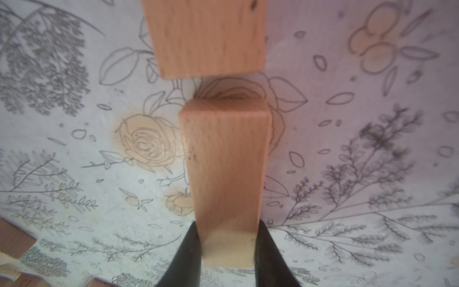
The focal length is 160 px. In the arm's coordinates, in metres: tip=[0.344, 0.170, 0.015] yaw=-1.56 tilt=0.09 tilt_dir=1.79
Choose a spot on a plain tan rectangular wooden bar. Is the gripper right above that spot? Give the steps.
Plain tan rectangular wooden bar: at (208, 35)
Spot straight below the gripper: (227, 232)
Offset right in the picture ~ -0.004 m
Offset up in the picture ~ 0.092 m
Picture right, in the arm's axes = (cos(yaw), sin(yaw)) = (cos(-1.56), sin(-1.56)) = (0.011, -1.000)
Picture up, in the arm's axes = (-sin(yaw), cos(yaw)) = (1.000, 0.011)
Move = offset right * picture right + offset up * picture up = -0.004 * (0.011, -1.000) + 0.092 * (1.000, 0.011) = (0.092, 0.005) m
Goal = tip + move = (0.344, 0.170) + (0.092, 0.005) = (0.436, 0.175) m
Distance to move = sqrt(0.092**2 + 0.005**2) = 0.092 m
Lined up (within 0.02 m)? 0.092 >= 0.02, so no
